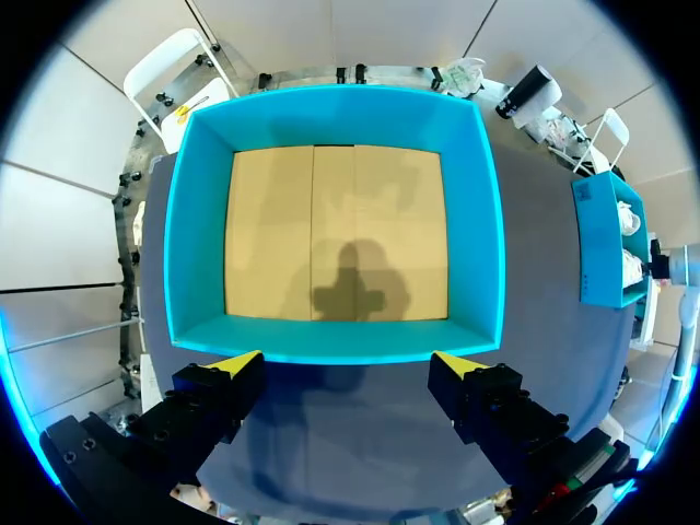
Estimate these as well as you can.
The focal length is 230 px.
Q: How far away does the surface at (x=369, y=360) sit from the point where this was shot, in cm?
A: roughly 20.2 cm
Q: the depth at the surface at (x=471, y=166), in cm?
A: roughly 24.2 cm
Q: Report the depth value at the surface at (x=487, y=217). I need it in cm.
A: roughly 22.3 cm
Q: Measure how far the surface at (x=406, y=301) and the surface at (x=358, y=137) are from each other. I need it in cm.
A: roughly 26.1 cm
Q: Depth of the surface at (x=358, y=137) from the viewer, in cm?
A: roughly 31.4 cm
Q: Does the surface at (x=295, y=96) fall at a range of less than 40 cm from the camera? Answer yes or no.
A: yes
